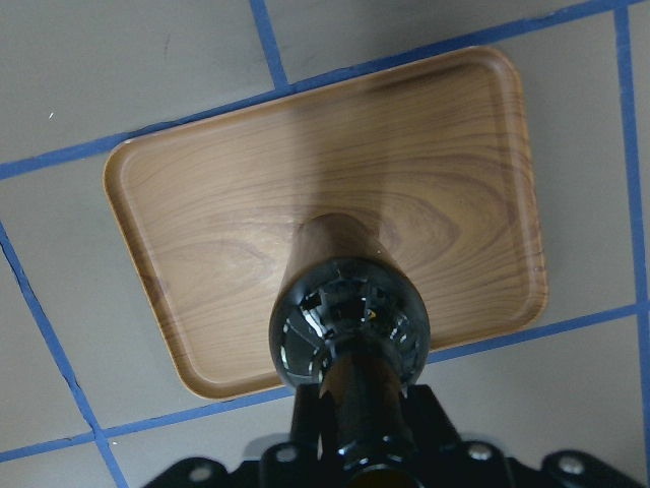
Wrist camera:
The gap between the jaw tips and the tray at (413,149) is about 23.0 cm.
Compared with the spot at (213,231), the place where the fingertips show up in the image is lower.
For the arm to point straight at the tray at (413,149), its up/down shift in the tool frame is 10.8 cm up.
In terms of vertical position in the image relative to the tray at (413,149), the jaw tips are further down.
